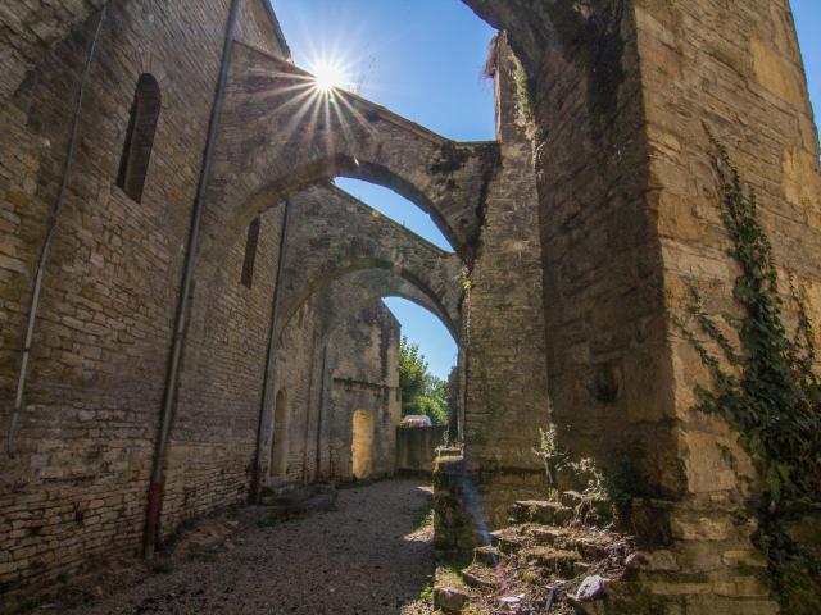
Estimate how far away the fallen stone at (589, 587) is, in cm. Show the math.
Endpoints: (600, 575), (578, 600)
Real span: about 14.6 cm
Apparent span = sqrt((600 - 578)^2 + (600 - 575)^2) = 33 px
Focal length: about 510 px
Depth = focal length * real span / apparent span = 510 * 14.6 / 33 = 225.6 cm
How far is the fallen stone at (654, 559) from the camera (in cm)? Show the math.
Endpoints: (624, 560), (676, 560)
Real span: about 22.1 cm
Apparent span = 676 - 624 = 52 px
Depth = focal length * real span / apparent span = 510 * 22.1 / 52 = 216.8 cm
